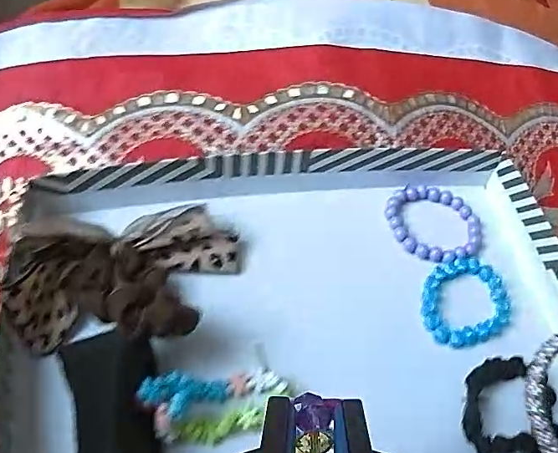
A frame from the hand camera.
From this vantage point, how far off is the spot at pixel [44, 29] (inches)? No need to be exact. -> Approx. 14 inches
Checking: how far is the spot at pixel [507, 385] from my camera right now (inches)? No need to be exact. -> Approx. 10 inches
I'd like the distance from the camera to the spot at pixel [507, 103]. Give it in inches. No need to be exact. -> Approx. 16 inches
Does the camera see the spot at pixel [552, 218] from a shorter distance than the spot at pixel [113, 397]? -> No
